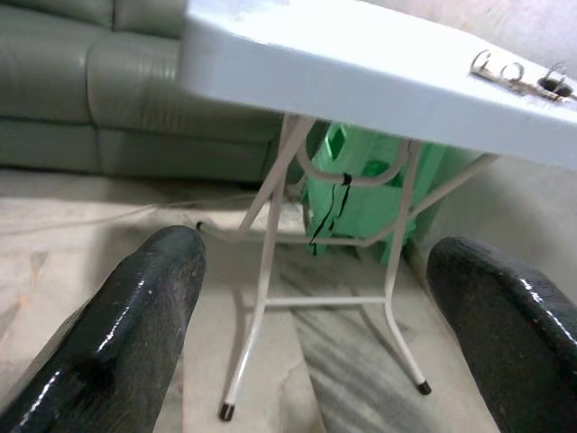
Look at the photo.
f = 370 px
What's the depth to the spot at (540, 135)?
29.9 centimeters
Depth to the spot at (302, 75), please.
23.4 centimeters
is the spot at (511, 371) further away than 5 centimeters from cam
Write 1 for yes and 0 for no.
1
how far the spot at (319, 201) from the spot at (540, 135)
84.8 centimeters
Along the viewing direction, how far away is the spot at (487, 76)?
35.5 centimeters
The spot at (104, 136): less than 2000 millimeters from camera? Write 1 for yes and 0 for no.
1
